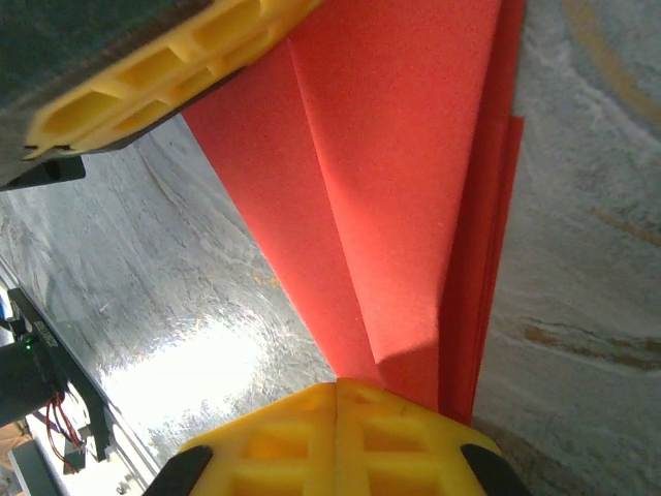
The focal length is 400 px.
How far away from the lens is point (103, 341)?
245 millimetres

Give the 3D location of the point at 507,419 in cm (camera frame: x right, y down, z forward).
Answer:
(3.3, 3.2, 7.4)

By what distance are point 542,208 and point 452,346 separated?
30 mm

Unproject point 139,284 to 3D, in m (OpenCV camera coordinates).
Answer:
(-0.086, 0.016, 0.179)

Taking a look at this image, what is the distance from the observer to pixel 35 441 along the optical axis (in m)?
0.66

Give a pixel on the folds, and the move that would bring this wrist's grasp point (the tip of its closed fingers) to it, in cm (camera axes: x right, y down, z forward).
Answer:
(402,186), offset (1.1, -4.6, -2.2)

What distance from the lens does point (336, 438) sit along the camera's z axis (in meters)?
0.07

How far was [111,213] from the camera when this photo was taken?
0.18m

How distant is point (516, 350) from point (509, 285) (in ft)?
0.04

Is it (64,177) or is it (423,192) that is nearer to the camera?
(423,192)

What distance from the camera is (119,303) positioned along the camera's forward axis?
20.5cm

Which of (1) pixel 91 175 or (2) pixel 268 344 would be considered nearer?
(2) pixel 268 344

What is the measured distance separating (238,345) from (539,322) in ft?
0.32

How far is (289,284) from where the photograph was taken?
4.11 inches

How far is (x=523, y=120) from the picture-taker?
0.06m

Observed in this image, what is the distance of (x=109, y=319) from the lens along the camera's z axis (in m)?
0.22

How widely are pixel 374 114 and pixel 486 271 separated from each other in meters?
0.03

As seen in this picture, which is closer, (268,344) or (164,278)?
(268,344)
